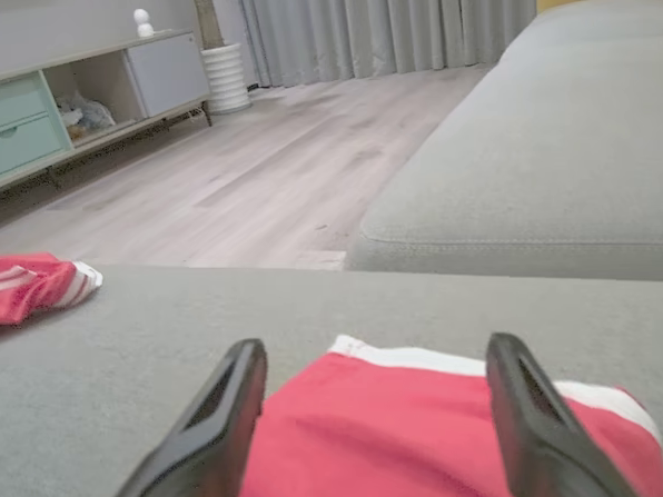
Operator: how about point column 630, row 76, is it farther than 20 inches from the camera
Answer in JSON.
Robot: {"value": true}
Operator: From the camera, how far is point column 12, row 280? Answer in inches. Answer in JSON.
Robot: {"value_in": 19.0}
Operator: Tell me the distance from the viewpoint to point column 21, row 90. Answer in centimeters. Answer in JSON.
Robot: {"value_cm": 222.6}
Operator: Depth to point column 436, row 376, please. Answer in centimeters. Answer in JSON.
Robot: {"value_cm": 22.5}
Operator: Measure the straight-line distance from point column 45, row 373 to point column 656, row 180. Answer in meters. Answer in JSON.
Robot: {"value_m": 0.569}
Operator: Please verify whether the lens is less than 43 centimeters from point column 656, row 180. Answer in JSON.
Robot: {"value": false}
